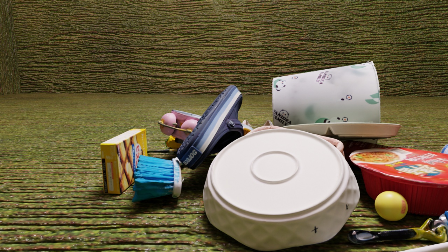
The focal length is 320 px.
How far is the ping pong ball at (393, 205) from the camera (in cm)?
43.9
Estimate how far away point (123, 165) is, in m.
0.571
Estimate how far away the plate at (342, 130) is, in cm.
66.5
